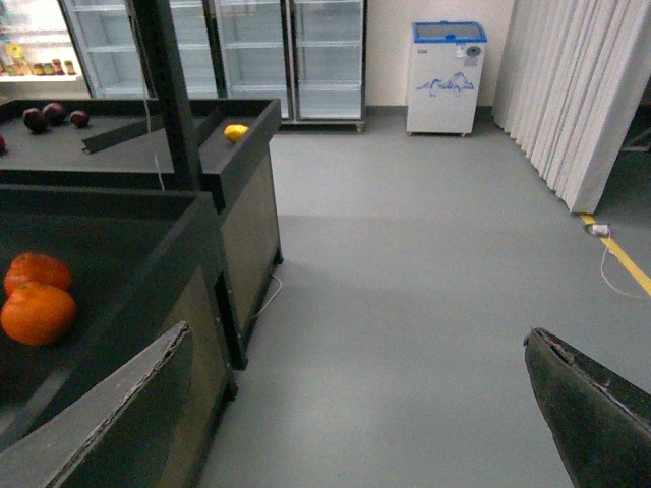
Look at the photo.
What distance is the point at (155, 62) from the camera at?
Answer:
767 millimeters
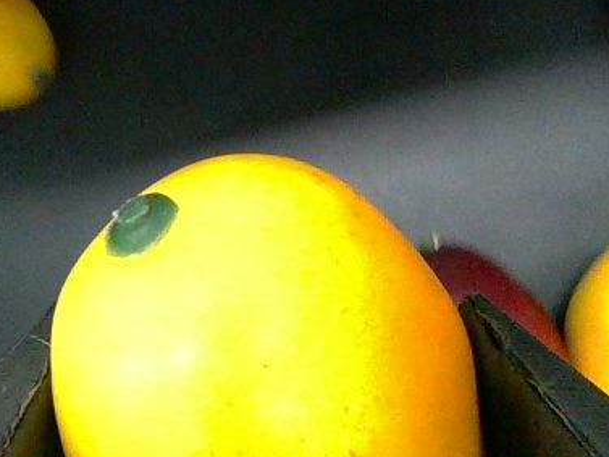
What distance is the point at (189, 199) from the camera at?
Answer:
79 millimeters
